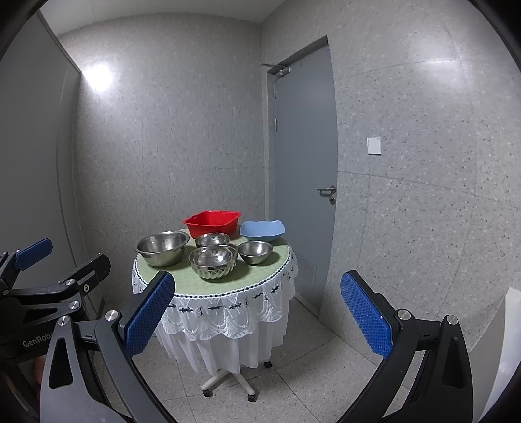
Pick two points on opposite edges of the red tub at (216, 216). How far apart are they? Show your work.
Actual size ≈ 25.7 cm
Opposite edges: (186, 225), (237, 221)
Size in the image = √((237 − 186)² + (225 − 221)²) = 51 px
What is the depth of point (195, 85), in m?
1.707
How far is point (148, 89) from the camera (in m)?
1.510
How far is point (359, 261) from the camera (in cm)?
127.3
